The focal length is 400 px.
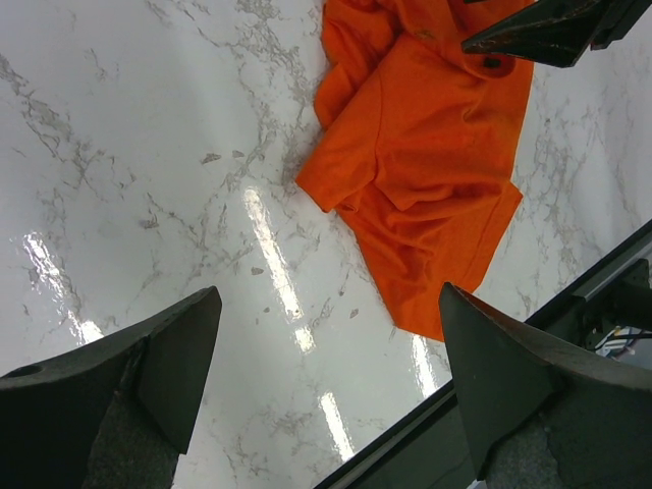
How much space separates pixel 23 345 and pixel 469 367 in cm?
26.3

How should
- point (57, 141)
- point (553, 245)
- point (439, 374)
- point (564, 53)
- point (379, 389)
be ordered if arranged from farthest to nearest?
point (553, 245), point (439, 374), point (379, 389), point (564, 53), point (57, 141)

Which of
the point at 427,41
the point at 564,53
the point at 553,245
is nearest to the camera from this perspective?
the point at 564,53

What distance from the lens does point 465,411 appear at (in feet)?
0.398

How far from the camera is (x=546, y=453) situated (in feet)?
0.248

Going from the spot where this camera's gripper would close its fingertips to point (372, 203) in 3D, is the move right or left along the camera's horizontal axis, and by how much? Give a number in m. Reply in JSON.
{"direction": "right", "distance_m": 0.036}

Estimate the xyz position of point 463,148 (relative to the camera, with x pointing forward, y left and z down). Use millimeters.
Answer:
(371, -122, -91)

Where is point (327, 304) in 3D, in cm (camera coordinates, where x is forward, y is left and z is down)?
(35.3, 0.4, 5.1)

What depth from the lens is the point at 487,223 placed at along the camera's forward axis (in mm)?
438

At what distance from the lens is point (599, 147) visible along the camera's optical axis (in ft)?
1.800

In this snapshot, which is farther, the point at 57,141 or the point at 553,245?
the point at 553,245

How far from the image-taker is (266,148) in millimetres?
306

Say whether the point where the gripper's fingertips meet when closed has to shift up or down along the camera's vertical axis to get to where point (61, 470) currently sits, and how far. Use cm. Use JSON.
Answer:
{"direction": "down", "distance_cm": 1.9}

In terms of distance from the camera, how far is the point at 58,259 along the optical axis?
247 mm

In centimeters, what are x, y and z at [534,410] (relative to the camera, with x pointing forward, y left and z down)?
(8.0, -4.1, 3.3)

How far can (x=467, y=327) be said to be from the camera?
121 millimetres

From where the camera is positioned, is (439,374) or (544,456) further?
(439,374)

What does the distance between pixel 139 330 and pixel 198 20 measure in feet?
0.813

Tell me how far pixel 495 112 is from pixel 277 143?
0.726 feet

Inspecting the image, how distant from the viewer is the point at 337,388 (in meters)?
0.371

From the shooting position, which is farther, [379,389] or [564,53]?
[379,389]

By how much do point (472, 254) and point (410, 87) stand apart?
0.192m

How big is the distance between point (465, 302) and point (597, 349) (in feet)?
1.996

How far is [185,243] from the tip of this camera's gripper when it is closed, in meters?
0.171

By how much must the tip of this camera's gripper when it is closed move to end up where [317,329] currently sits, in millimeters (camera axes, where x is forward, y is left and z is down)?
(201, 11, 55)

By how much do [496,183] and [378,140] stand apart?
120 mm

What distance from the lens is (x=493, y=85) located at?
15.18 inches
